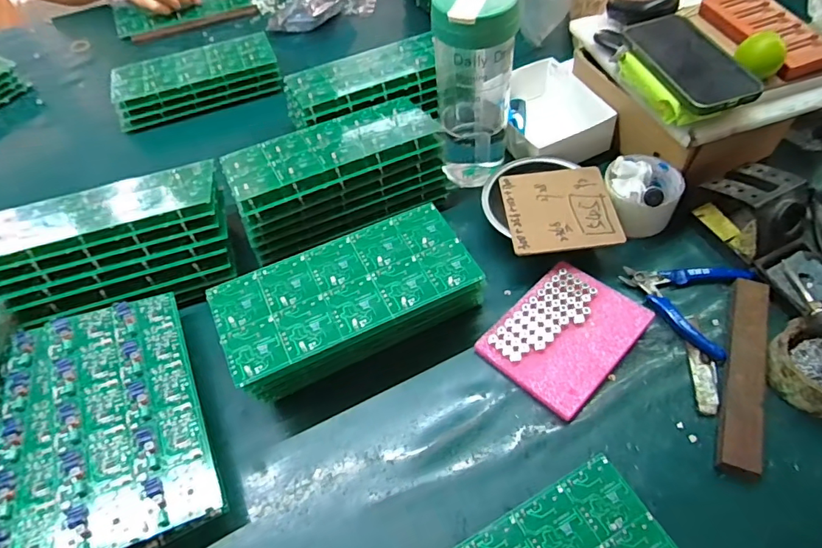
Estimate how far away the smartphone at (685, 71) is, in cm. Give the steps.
Edge pixels: (639, 23), (737, 106)
True size across the view ≈ 13.0 cm
Apparent size = sqrt((737 - 639)^2 + (106 - 23)^2) = 128 px
Focal length ≈ 480 px
Distance from the camera = focal length * true size / apparent size = 480 * 13.0 / 128 = 48.8 cm
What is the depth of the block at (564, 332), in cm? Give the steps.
Edge pixels: (602, 283), (518, 386)
True size across the view ≈ 12.7 cm
Apparent size = sqrt((602 - 518)^2 + (386 - 283)^2) = 133 px
Distance from the camera = focal length * true size / apparent size = 480 * 12.7 / 133 = 45.8 cm
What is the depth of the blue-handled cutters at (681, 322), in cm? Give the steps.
Edge pixels: (619, 278), (756, 278)
True size across the view ≈ 13.6 cm
Apparent size = 756 - 619 = 137 px
Distance from the camera = focal length * true size / apparent size = 480 * 13.6 / 137 = 47.6 cm
